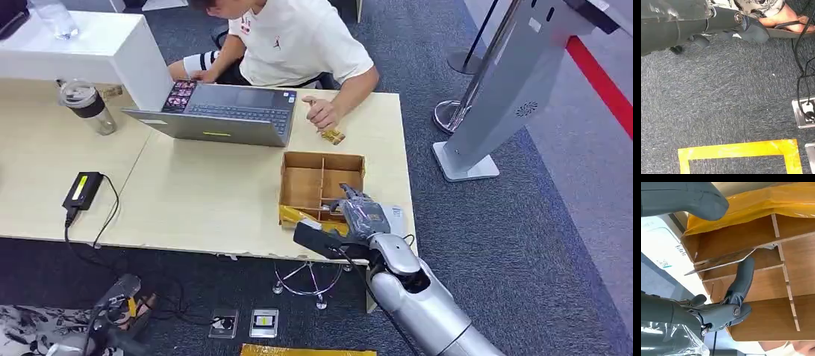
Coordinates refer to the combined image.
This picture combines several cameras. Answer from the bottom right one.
Measured point to point, the surface at (667,241) and the surface at (689,284) are 17cm apart.
The 3D distance between the surface at (755,215) and the surface at (719,270) comes to 8cm.
The surface at (667,241) is at a depth of 23cm.
